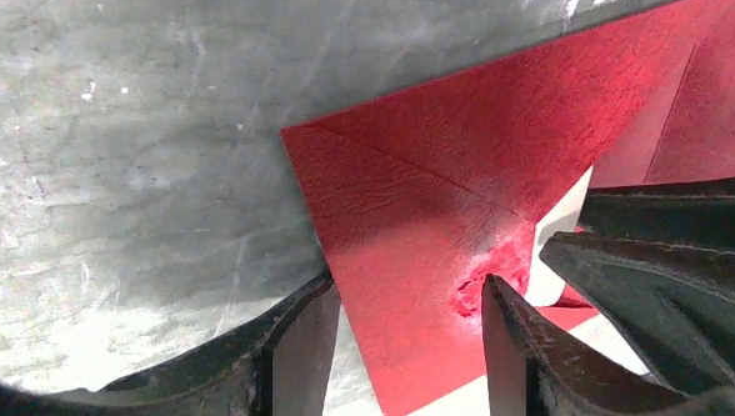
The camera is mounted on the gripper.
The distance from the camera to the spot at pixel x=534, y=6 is 111 mm.
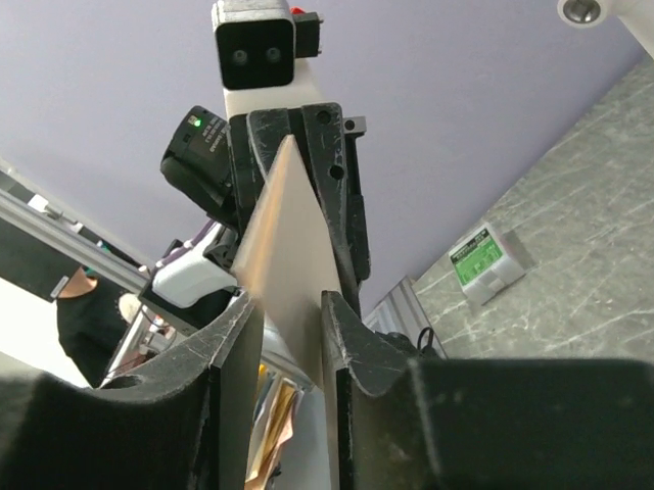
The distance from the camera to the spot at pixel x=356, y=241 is 255 mm.
